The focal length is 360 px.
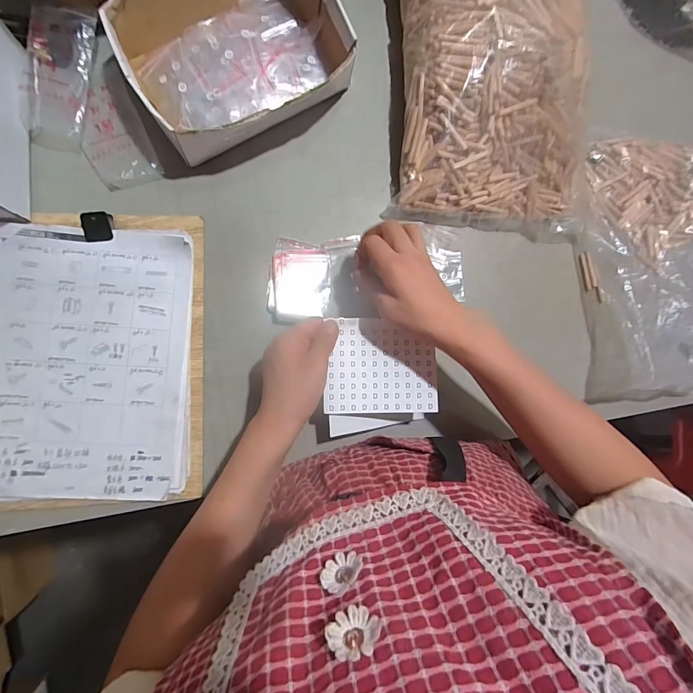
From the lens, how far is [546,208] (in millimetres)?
468

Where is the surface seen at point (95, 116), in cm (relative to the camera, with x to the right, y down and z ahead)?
(-28.6, -26.3, 39.4)

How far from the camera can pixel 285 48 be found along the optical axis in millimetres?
431

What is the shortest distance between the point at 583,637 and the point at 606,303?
44.7 cm

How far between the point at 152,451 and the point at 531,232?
54.0 centimetres

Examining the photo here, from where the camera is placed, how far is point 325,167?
1.476ft

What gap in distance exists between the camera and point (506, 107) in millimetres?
417

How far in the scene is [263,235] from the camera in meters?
0.436

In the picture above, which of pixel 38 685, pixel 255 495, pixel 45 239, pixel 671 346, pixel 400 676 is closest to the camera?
pixel 400 676

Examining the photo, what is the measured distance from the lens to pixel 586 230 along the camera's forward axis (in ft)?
1.561

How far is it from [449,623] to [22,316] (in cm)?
47.3

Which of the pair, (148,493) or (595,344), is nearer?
(148,493)

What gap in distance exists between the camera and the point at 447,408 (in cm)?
49.5

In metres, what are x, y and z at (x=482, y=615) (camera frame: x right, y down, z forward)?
(0.066, 0.130, 0.187)

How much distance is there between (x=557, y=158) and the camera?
457mm

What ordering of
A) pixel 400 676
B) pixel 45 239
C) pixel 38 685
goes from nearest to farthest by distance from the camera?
pixel 400 676, pixel 45 239, pixel 38 685

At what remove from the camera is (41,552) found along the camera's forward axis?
3.560 feet

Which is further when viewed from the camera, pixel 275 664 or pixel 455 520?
pixel 455 520

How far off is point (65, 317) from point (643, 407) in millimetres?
708

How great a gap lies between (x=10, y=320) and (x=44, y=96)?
0.817 ft

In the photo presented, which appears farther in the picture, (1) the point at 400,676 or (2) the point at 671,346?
(2) the point at 671,346

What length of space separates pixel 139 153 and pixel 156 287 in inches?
6.27

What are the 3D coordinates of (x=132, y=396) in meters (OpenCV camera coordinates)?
(-0.237, 0.054, 0.399)
